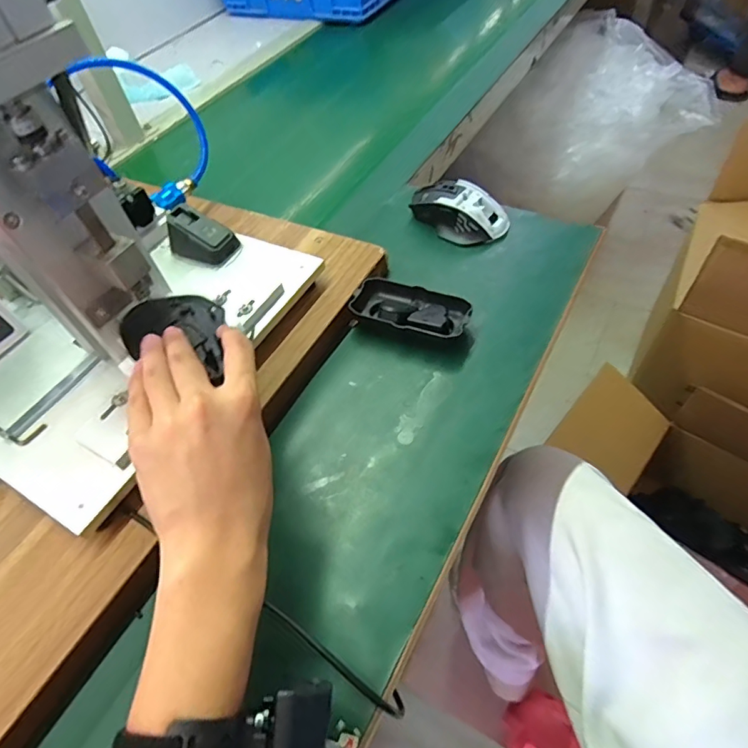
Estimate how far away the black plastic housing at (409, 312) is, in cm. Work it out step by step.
Opposite edges: (352, 295), (469, 322)
True size ~ 11.2 cm
Apparent size = sqrt((469 - 352)**2 + (322 - 295)**2) = 120 px
Focal length ~ 490 px
Distance from the camera = focal length * true size / apparent size = 490 * 11.2 / 120 = 45.7 cm
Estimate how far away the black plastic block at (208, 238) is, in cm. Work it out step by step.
Opposite edges: (166, 215), (233, 255)
True size ~ 7.8 cm
Apparent size = sqrt((233 - 166)**2 + (255 - 215)**2) = 78 px
Distance from the camera = focal length * true size / apparent size = 490 * 7.8 / 78 = 49.0 cm
